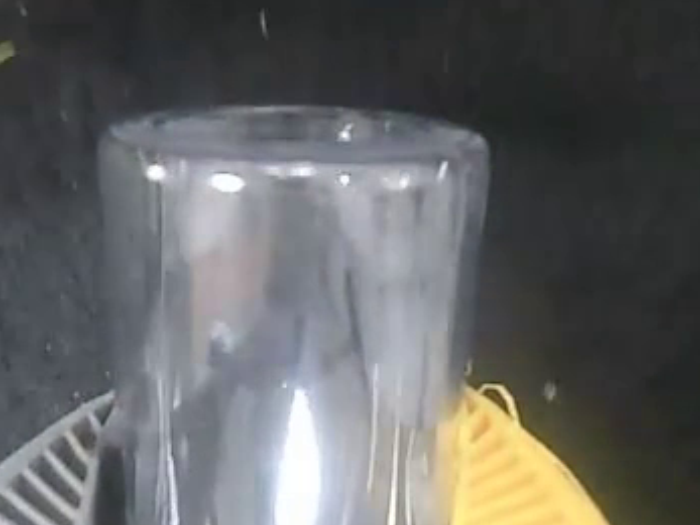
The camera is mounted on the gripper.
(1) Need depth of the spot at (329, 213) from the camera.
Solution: Roughly 9.3 cm from the viewpoint.
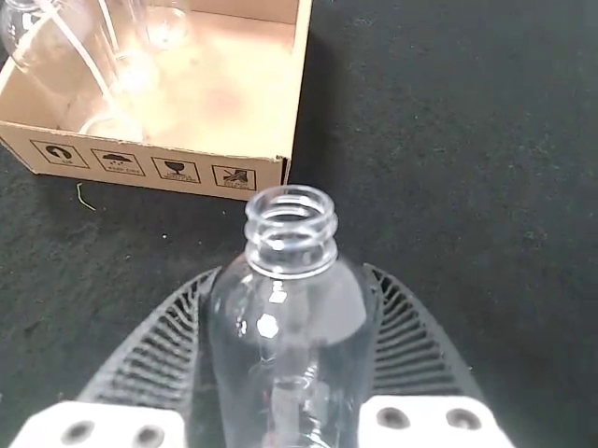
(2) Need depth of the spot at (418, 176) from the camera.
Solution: Roughly 26.5 cm from the viewpoint.
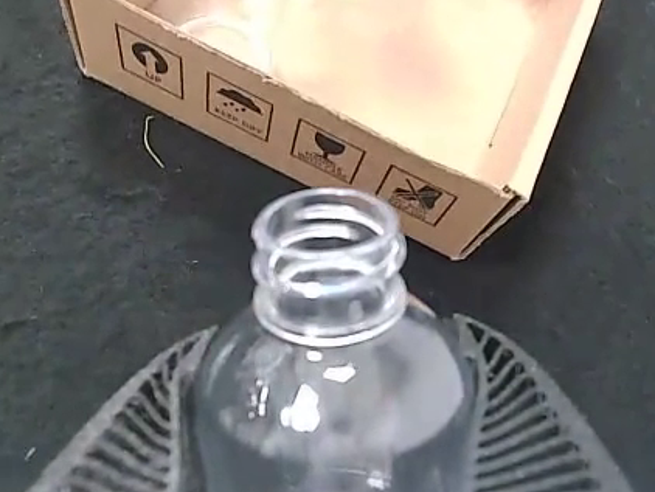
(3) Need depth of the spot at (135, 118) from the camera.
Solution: Roughly 25.2 cm from the viewpoint.
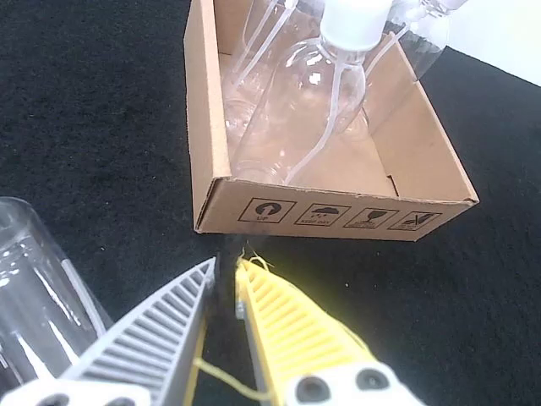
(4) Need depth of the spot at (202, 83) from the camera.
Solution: Roughly 20.5 cm from the viewpoint.
